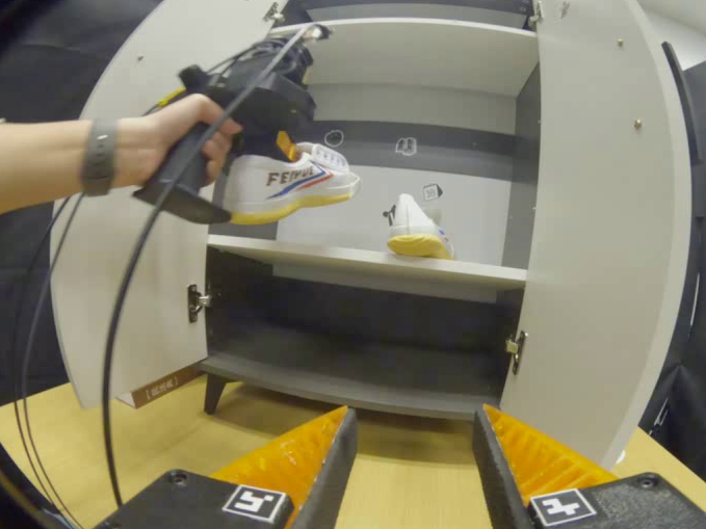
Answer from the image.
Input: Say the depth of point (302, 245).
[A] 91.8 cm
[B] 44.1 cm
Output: [B] 44.1 cm
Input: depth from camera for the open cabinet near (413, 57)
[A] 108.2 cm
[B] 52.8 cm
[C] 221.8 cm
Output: [B] 52.8 cm
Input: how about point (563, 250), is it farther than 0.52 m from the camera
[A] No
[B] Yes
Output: [A] No
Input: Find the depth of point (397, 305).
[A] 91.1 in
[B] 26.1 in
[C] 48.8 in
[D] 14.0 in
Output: [B] 26.1 in
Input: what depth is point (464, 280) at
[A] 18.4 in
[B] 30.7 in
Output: [A] 18.4 in
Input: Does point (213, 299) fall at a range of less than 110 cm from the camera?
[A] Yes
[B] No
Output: [A] Yes
